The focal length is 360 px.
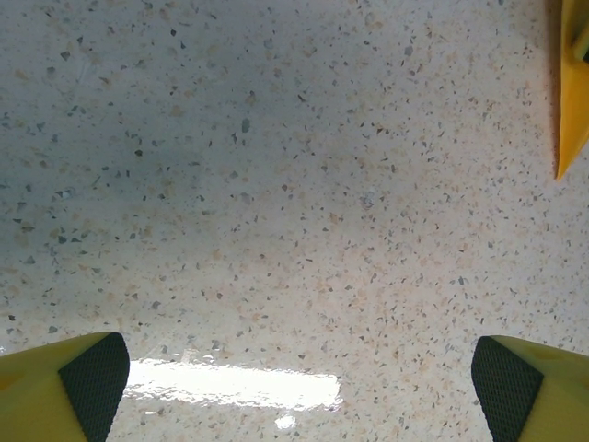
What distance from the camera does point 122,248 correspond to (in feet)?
0.430

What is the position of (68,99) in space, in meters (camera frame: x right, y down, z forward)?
(-0.077, -0.041, 0.121)

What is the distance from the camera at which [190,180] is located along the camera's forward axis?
0.137 meters

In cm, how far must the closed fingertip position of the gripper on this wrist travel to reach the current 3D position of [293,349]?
7.0

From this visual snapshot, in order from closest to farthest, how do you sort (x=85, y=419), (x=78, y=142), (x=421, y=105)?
(x=85, y=419) < (x=78, y=142) < (x=421, y=105)

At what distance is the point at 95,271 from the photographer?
129mm

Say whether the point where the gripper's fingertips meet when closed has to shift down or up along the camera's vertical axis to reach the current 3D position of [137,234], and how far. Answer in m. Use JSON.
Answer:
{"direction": "up", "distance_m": 0.029}

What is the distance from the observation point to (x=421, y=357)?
0.184 meters

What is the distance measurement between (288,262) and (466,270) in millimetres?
100

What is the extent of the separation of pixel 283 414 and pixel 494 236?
0.142m

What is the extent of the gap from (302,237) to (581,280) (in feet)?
0.629

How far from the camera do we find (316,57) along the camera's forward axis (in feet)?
0.489

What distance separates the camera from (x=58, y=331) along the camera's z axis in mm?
127

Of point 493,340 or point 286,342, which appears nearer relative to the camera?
point 493,340

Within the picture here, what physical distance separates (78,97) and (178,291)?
7.8 centimetres

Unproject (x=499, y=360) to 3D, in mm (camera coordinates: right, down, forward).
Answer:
(47, 32, 81)

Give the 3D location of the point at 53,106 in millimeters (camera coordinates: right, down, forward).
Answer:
(-81, -38, 119)

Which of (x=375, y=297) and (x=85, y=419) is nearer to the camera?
(x=85, y=419)

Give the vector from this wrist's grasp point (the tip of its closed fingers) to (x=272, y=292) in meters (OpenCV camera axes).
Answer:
(-0.010, -0.004, 0.060)

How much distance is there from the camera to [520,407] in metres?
0.074

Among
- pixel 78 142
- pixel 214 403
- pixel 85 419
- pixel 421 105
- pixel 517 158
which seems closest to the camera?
pixel 85 419

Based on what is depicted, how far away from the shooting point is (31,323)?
0.123 metres

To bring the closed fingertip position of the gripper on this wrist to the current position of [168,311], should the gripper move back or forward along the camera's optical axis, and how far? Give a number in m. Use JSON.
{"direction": "forward", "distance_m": 0.046}

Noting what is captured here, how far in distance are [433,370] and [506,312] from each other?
2.24 inches

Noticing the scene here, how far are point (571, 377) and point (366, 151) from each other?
0.114 metres

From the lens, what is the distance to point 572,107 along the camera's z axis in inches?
7.71
